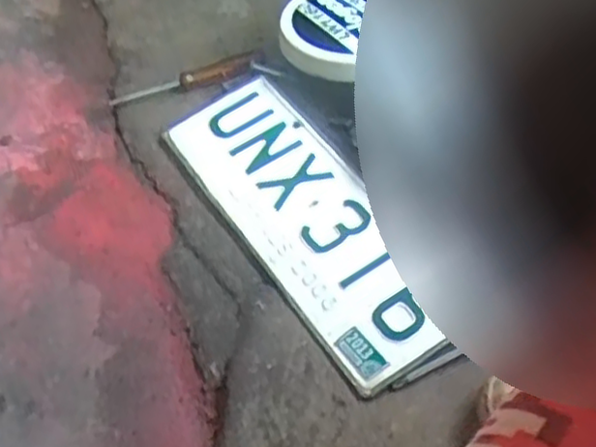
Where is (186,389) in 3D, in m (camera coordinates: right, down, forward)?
(-0.098, 0.145, 0.612)

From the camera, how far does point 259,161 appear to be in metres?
0.74

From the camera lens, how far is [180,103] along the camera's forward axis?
0.82 m

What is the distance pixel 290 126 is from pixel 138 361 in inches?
11.72

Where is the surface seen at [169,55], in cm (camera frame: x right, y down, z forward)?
(-15.8, -20.8, 86.4)

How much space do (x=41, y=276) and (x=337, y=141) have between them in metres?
0.33

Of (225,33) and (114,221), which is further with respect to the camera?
(225,33)

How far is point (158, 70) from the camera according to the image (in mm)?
859

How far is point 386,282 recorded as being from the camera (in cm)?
63.4

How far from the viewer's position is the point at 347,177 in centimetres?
71.7

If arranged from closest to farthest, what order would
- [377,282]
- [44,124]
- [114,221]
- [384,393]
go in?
[384,393]
[377,282]
[114,221]
[44,124]

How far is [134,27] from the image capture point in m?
0.89

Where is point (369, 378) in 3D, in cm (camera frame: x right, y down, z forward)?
(6.0, 13.1, 58.8)

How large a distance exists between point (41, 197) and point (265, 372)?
1.088 feet

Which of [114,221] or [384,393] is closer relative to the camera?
[384,393]

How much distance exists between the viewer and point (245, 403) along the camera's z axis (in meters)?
0.58

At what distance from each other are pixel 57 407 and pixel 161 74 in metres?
0.43

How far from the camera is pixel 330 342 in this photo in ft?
2.01

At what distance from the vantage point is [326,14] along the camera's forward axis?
0.79m

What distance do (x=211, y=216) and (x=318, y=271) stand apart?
0.13 meters

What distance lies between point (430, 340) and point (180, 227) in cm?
27.9

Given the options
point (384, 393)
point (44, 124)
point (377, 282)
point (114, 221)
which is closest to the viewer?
point (384, 393)

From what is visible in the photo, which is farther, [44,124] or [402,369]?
[44,124]
